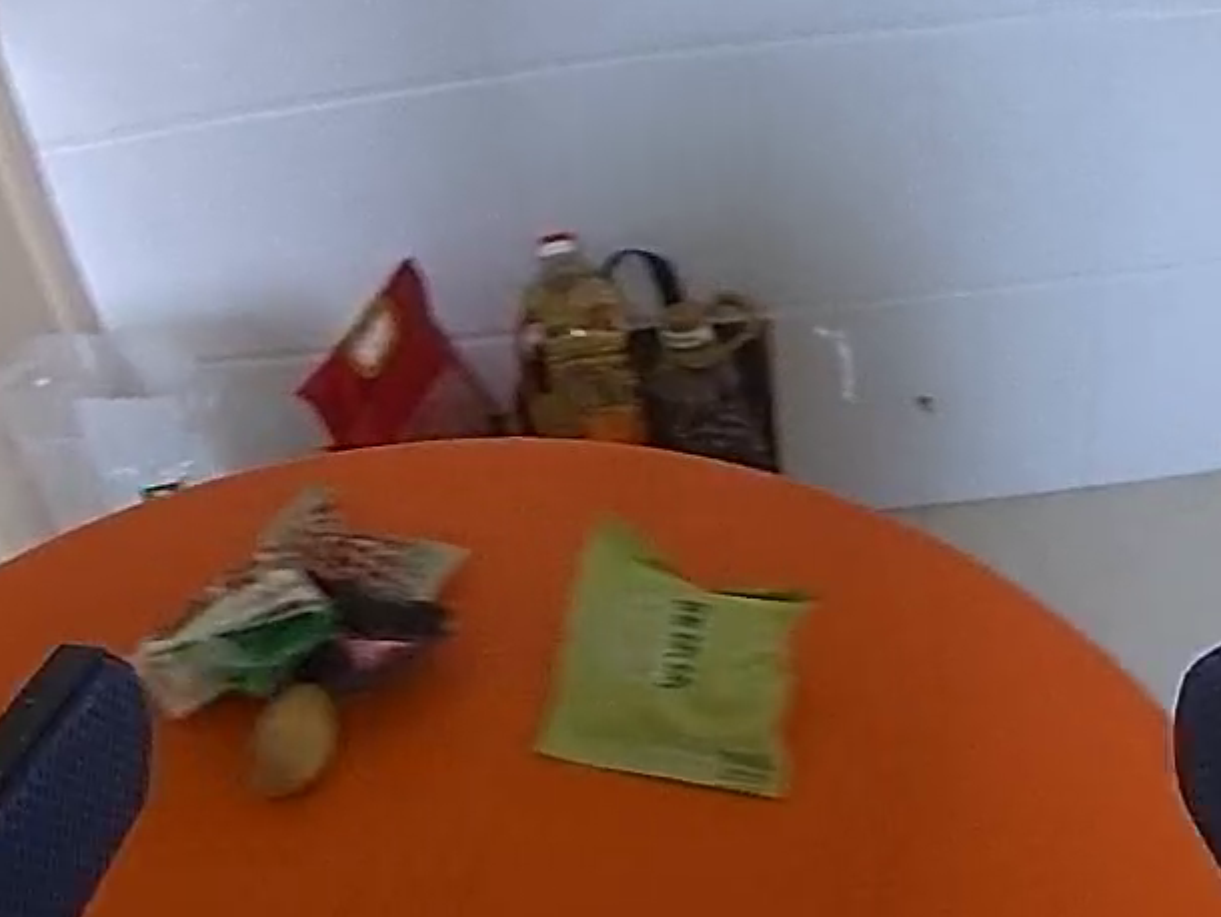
(1) If the wrappers and the green packet at [675, 663] are sorted by x with reverse=False, which ends up last, the wrappers or the green packet at [675, 663]?
Solution: the green packet
(2) To list the wrappers after the green packet at [675, 663] when naming things across the image from one edge to the other, which edge, right or left, do you begin at?
Solution: right
